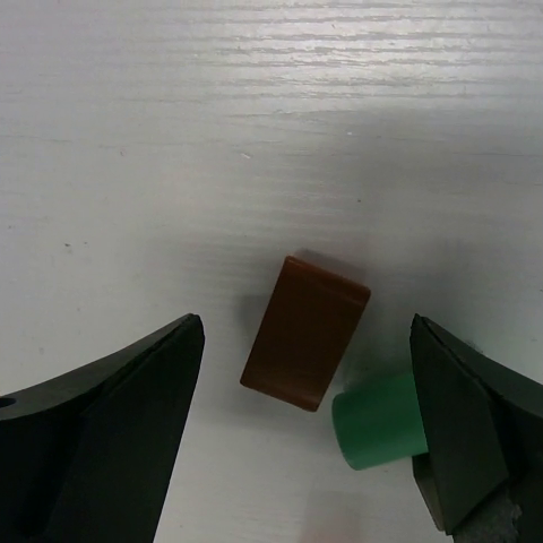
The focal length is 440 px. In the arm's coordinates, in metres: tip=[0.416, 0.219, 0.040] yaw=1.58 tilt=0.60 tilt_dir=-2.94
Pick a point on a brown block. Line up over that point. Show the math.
Brown block: pixel (304, 332)
Spot straight below the gripper: (306, 326)
Gap right in the picture ≈ -0.001 m
Gap up in the picture ≈ -0.002 m
Picture right, in the arm's axes = (cos(yaw), sin(yaw)) = (cos(1.58), sin(1.58)) = (-0.009, 1.000)
Picture up, in the arm's axes = (-sin(yaw), cos(yaw)) = (-1.000, -0.009)
Move = gap right · picture right + gap up · picture up = -0.001 · (-0.009, 1.000) + (-0.002) · (-1.000, -0.009) = (0.002, -0.001) m
New position = tip + move = (0.416, 0.219) + (0.002, -0.001) = (0.418, 0.218) m
Distance to move = √(0.002² + (-0.001)²) = 0.002 m
Lined up to begin with (within 0.02 m)? 0.002 < 0.02, so yes
